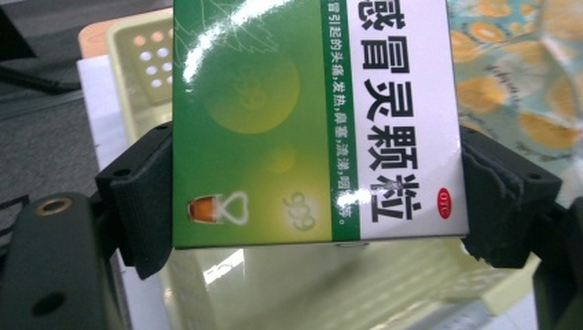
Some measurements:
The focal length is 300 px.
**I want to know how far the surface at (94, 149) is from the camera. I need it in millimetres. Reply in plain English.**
From where the picture was taken, the surface at (94, 149) is about 1016 millimetres away.

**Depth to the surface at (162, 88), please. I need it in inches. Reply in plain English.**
Along the camera's viewing axis, the surface at (162, 88) is 11.7 inches out.

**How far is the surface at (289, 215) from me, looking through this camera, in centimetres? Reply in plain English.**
Relative to the camera, the surface at (289, 215) sits at a depth of 7.6 centimetres.

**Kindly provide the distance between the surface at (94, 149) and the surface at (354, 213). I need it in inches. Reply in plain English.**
The segment joining the surface at (94, 149) and the surface at (354, 213) has a length of 46.1 inches.

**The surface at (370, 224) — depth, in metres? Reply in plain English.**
Looking through the camera, the surface at (370, 224) is about 0.076 metres away.

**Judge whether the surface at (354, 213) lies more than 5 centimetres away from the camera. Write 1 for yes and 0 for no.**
1

